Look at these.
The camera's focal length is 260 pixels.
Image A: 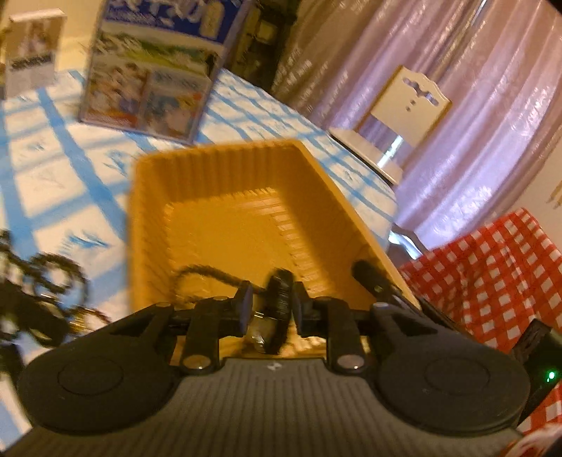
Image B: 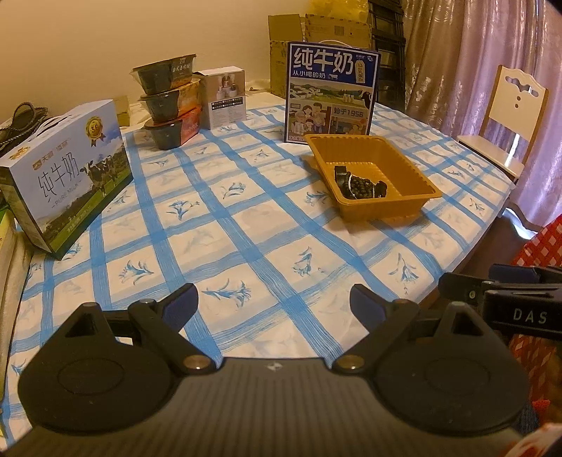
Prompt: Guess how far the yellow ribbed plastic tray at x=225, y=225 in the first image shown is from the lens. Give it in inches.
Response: 11.8 inches.

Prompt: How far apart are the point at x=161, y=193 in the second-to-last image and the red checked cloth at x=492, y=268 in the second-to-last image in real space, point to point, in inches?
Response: 29.0 inches.

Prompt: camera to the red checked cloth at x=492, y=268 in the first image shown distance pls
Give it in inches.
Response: 19.2 inches.

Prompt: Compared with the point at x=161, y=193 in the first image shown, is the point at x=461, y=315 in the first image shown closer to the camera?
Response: No.

